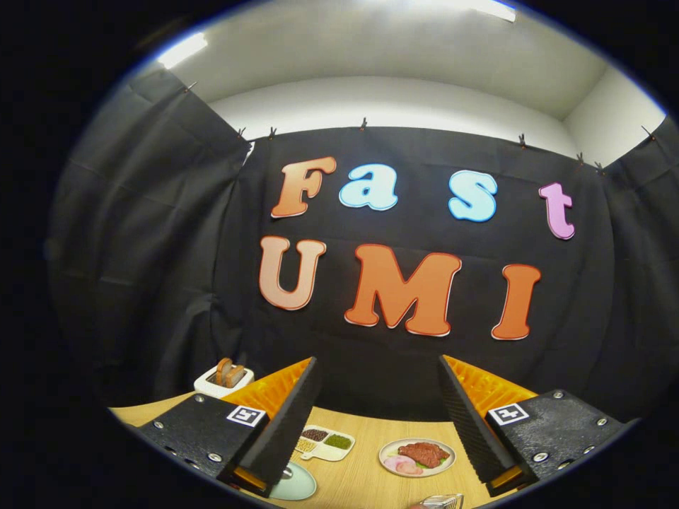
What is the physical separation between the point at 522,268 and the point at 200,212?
4.277ft

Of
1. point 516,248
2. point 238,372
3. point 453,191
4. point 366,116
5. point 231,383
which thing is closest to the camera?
point 231,383

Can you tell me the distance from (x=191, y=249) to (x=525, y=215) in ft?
4.372

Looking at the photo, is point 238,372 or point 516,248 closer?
point 238,372

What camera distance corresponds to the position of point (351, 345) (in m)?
0.753

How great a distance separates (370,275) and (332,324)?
0.812 ft

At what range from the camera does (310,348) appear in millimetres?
806

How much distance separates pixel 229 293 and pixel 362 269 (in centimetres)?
62.1

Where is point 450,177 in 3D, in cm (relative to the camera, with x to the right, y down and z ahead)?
(39.4, -33.3, 74.2)

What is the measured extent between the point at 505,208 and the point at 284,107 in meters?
1.419

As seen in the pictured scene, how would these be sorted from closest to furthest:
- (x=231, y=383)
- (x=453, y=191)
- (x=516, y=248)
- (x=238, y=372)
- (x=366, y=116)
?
(x=231, y=383) → (x=238, y=372) → (x=516, y=248) → (x=453, y=191) → (x=366, y=116)

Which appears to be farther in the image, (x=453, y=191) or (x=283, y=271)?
(x=283, y=271)

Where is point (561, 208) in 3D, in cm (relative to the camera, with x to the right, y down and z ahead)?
(83.1, -22.5, 56.1)

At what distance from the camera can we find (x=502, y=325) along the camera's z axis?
58.9 cm

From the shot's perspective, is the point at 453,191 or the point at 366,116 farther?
the point at 366,116

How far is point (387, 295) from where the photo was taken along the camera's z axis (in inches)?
29.16

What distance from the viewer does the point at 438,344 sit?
65.4 centimetres

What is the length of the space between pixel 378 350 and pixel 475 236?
1.828 ft

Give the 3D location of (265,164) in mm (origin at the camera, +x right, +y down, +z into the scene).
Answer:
(-392, -518, 1056)

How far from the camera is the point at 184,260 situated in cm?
83.5

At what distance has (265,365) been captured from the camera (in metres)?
0.880

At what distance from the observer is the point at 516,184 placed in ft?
2.124

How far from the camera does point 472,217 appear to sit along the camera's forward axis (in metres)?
0.690
